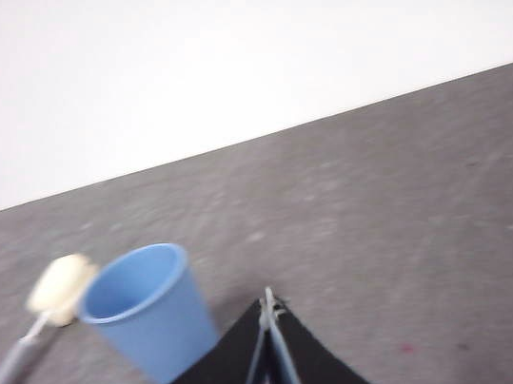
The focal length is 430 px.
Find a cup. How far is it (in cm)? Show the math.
Location: (158, 330)
Endpoints: (120, 351), (189, 270)
Span in pixels = sqrt((189 - 120)^2 + (351 - 270)^2) = 106 px
Real span: about 7.1 cm
Distance = focal length * real span / span in pixels = 430 * 7.1 / 106 = 28.8 cm
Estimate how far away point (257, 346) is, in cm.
10.0
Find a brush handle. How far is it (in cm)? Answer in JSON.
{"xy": [25, 352], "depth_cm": 45.4}
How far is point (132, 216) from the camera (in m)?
0.681
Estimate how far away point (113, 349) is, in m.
0.425
